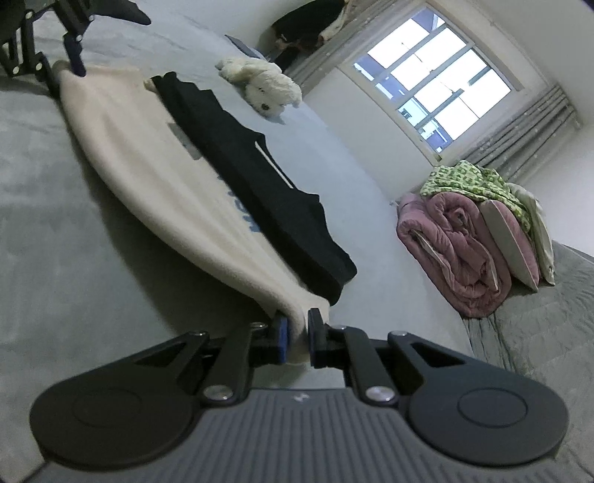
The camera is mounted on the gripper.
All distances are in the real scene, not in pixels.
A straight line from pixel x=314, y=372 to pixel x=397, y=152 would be 255cm long.
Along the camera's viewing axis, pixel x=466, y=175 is 105cm out.
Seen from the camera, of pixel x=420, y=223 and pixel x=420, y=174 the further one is pixel x=420, y=174.
